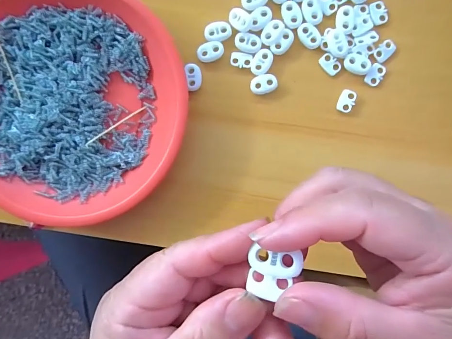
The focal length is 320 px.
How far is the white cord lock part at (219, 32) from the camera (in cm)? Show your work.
Edge pixels: (203, 31), (232, 31)
Real size ≈ 2.3 cm
Size in pixels = 232 - 203 = 29 px
Distance from the camera = focal length · real size / size in pixels = 320 · 2.3 / 29 = 25.4 cm
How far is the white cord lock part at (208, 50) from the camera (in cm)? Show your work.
Edge pixels: (196, 51), (224, 51)
Real size ≈ 2.3 cm
Size in pixels = 224 - 196 = 28 px
Distance from the camera = focal length · real size / size in pixels = 320 · 2.3 / 28 = 26.3 cm
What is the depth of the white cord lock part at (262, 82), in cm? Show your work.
Edge pixels: (250, 84), (278, 84)
Real size ≈ 2.3 cm
Size in pixels = 278 - 250 = 28 px
Distance from the camera = focal length · real size / size in pixels = 320 · 2.3 / 28 = 26.3 cm
